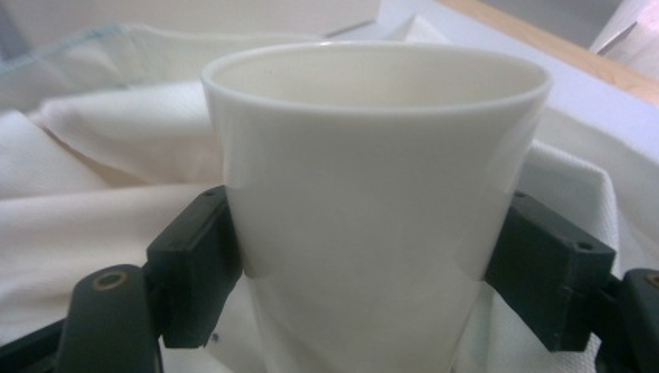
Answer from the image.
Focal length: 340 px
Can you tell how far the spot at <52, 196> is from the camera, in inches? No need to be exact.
About 5 in from the camera.

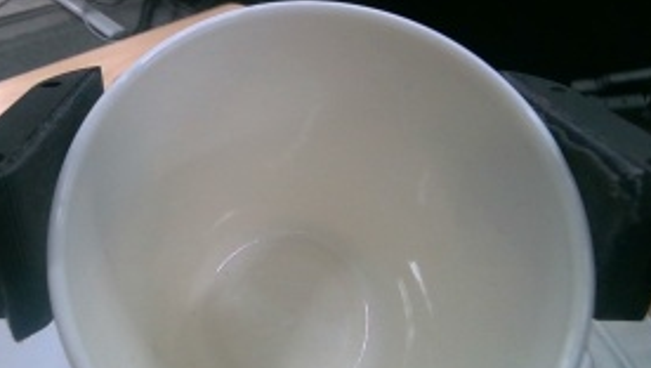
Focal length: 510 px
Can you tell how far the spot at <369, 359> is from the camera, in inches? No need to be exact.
About 4 in from the camera.

